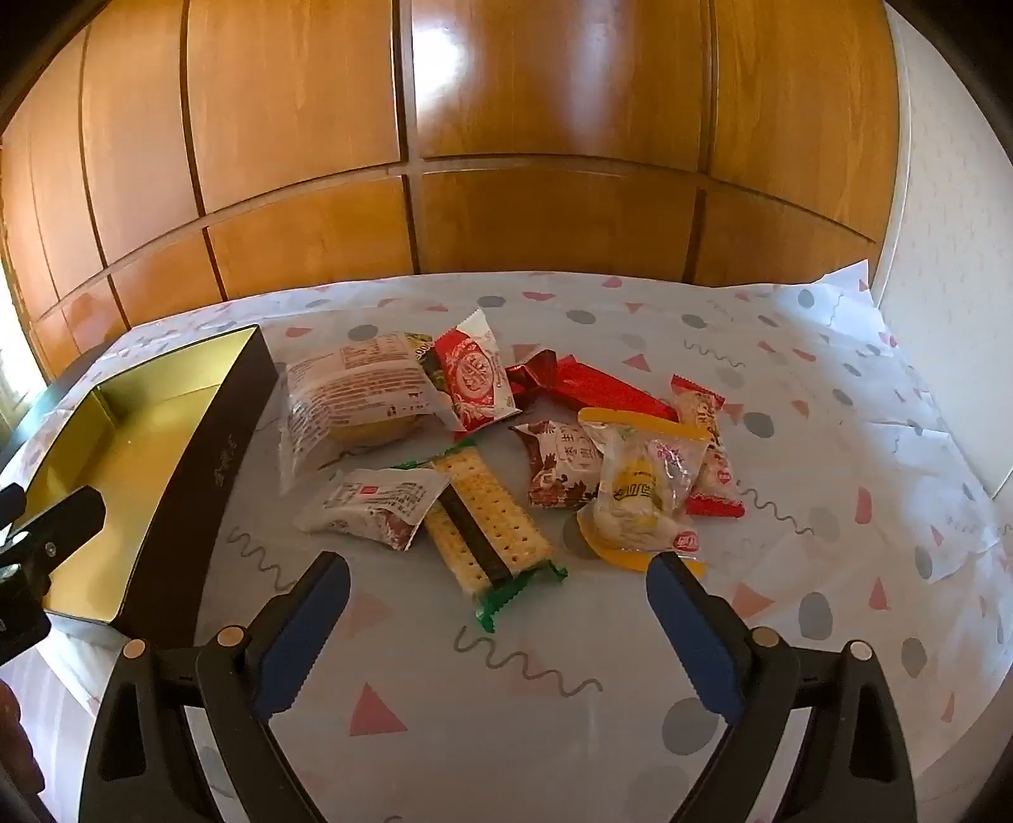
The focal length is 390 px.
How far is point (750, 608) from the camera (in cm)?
15.9
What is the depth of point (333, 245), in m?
0.484
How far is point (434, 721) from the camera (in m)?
0.131
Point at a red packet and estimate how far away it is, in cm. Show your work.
Location: (466, 349)
Edge pixels: (446, 380), (500, 362)
Apparent size = sqrt((500 - 446)^2 + (380 - 362)^2) = 57 px
Physical size: about 3.9 cm
Distance = focal length * physical size / apparent size = 390 * 3.9 / 57 = 26.7 cm
